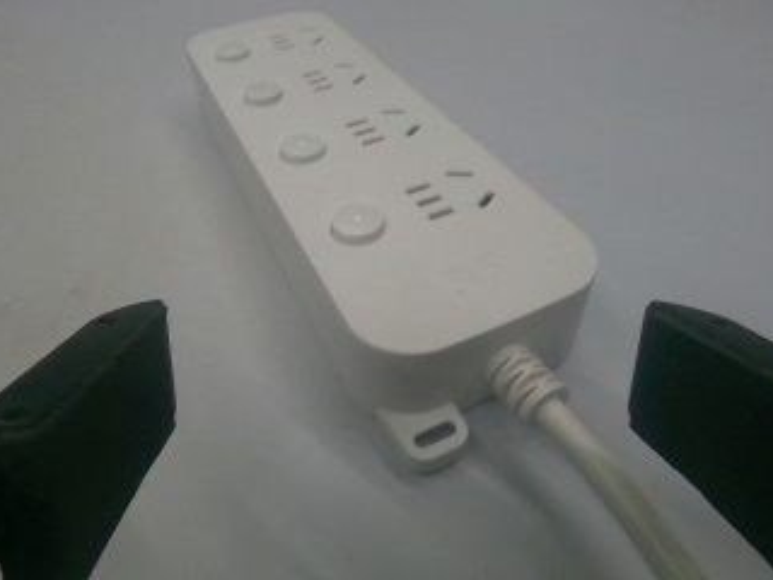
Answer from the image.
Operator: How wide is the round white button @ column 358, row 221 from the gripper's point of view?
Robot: 0.014 m.
